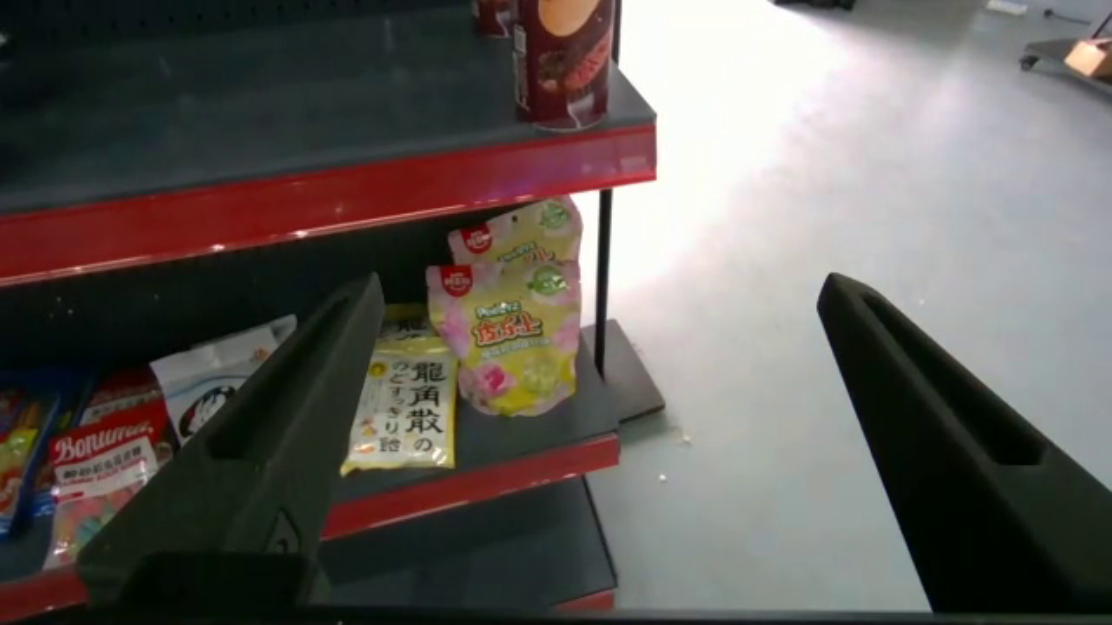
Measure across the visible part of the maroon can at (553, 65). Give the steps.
Physical size ≈ 5.9 cm
Opposite edges: (516, 65), (608, 65)
Apparent size = 608 − 516 = 92 px
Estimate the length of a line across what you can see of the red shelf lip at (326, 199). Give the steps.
Physical size ≈ 4.0 cm
Opposite edges: (322, 171), (331, 233)
Apparent size = √((331 − 322)² + (233 − 171)²) = 63 px
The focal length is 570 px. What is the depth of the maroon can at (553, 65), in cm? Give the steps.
Depth = focal length × physical size / apparent size = 570 × 5.9 / 92 = 36.6 cm
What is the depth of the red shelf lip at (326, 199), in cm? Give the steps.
Depth = focal length × physical size / apparent size = 570 × 4.0 / 63 = 36.2 cm
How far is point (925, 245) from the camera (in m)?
1.86
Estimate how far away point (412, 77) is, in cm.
45.7
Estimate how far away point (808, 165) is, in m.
2.10
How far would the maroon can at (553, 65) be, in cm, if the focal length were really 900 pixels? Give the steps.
Depth = focal length × physical size / apparent size = 900 × 5.9 / 92 = 57.7 cm
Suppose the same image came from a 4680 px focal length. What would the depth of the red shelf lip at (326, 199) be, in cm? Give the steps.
Depth = focal length × physical size / apparent size = 4680 × 4.0 / 63 = 297.1 cm
